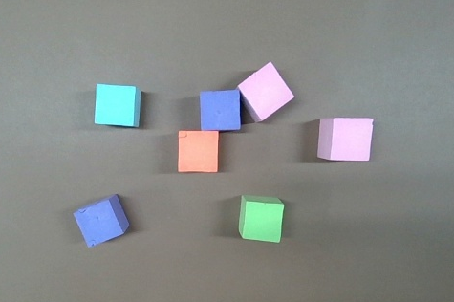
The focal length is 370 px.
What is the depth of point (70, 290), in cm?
65.8
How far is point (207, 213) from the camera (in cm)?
63.4
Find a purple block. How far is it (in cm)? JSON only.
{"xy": [101, 220], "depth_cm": 57.9}
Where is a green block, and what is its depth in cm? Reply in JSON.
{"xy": [260, 220], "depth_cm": 57.1}
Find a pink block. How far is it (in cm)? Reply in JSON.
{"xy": [265, 92], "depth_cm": 54.7}
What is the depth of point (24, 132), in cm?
62.2
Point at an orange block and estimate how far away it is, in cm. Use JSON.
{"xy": [199, 146], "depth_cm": 56.0}
